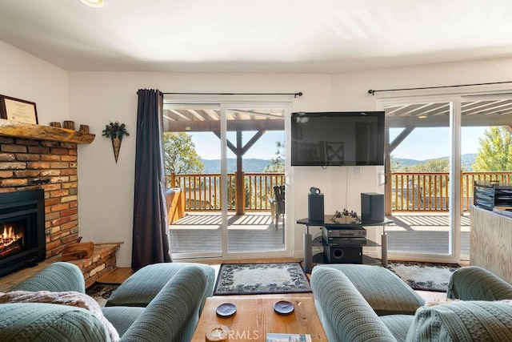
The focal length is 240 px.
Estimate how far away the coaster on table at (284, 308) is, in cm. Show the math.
Edge pixels: (273, 307), (294, 307)
Actual span: about 10.8 cm
Apparent span = 294 - 273 = 21 px
Depth = focal length * actual span / apparent span = 240 * 10.8 / 21 = 123.4 cm
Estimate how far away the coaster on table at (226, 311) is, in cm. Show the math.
Edge pixels: (215, 310), (237, 310)
Actual span: about 10.6 cm
Apparent span = 237 - 215 = 22 px
Depth = focal length * actual span / apparent span = 240 * 10.6 / 22 = 115.6 cm
